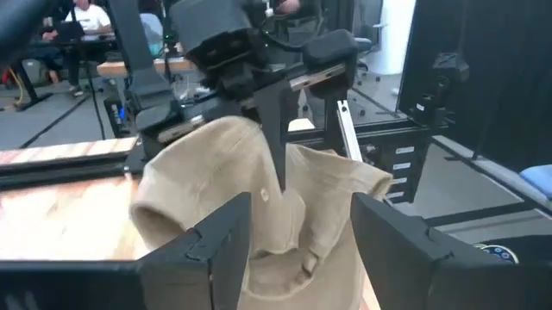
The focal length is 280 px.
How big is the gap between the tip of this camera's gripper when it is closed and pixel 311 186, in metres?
0.15

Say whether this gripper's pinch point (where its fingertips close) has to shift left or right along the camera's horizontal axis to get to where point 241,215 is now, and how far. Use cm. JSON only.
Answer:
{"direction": "left", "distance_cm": 2.1}

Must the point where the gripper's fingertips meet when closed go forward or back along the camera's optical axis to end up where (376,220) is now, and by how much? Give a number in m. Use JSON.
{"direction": "back", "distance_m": 0.025}

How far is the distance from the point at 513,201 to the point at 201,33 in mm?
2237

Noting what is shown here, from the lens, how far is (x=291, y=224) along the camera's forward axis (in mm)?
228

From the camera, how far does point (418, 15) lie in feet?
8.14

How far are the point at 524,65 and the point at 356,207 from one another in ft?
7.76

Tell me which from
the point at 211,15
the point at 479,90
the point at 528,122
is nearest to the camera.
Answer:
the point at 211,15

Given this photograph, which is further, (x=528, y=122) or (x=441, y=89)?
(x=528, y=122)

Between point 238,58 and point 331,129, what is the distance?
15.97 inches

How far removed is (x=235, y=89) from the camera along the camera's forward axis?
0.21 meters

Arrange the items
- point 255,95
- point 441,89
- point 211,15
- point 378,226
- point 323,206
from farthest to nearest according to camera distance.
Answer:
point 441,89, point 323,206, point 255,95, point 211,15, point 378,226

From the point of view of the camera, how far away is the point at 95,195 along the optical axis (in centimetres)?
49.7

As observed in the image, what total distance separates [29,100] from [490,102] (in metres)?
5.11

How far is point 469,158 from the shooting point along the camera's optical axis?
7.138ft

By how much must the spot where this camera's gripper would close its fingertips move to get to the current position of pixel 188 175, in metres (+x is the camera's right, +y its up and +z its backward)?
(-0.072, 0.007, -0.082)

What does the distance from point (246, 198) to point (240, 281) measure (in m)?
0.03

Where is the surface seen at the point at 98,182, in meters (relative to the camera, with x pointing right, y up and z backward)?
(-0.345, -0.047, -0.533)

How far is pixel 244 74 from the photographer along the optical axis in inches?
8.27

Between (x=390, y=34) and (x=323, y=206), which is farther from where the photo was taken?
(x=390, y=34)

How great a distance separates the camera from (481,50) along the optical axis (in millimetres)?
2015

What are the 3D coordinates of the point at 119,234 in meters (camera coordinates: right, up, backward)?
(-0.232, -0.113, -0.407)

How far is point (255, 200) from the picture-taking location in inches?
8.10

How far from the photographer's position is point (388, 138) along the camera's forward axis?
2.054ft

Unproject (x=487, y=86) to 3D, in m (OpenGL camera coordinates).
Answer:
(1.536, 0.523, -2.024)

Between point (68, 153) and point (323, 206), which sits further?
point (68, 153)
